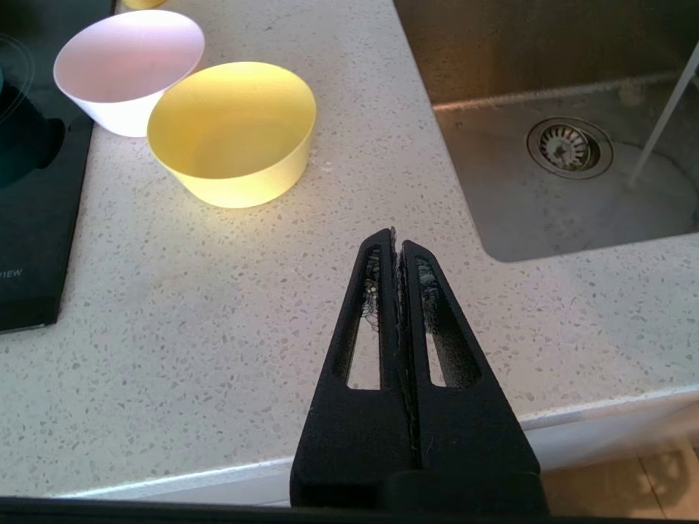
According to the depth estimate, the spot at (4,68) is 0.45 m from the camera.
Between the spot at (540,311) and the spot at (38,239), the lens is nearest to the spot at (540,311).
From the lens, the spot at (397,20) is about 0.48 m away.
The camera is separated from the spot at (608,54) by 0.67 m.
